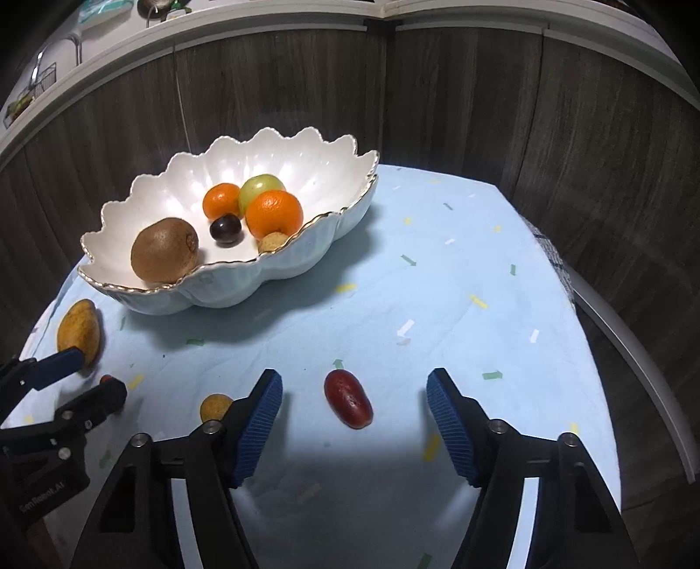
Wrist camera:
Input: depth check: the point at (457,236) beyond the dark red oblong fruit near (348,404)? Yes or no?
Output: yes
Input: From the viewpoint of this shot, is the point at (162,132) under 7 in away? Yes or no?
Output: no
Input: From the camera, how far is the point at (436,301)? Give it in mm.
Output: 183 mm
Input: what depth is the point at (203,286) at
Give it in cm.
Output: 11.8 cm
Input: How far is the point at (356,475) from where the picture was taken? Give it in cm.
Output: 10.9 cm
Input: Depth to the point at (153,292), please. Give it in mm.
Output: 113 mm
